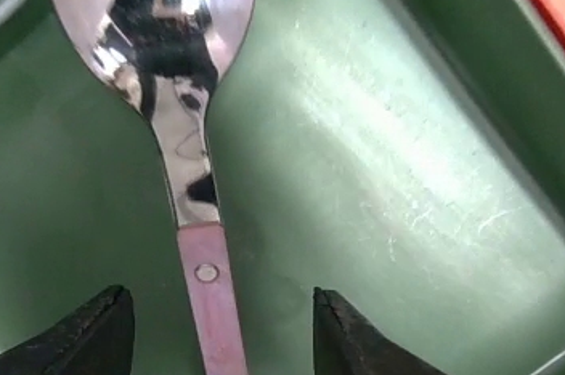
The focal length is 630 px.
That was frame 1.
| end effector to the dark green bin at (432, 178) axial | 2.2 in. |
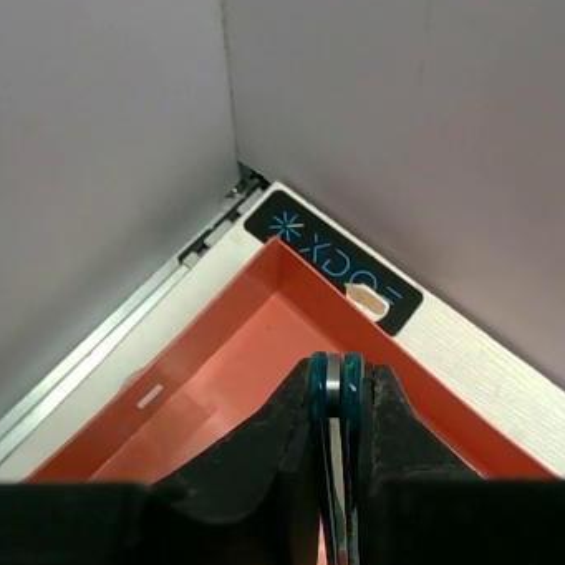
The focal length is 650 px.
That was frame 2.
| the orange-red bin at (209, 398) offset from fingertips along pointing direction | 3.8 in. |
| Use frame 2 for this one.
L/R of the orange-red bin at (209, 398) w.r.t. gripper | Left. |
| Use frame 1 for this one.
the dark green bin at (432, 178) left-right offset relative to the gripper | 2.5 in right. |
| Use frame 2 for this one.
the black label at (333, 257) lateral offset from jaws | 0.7 in left. |
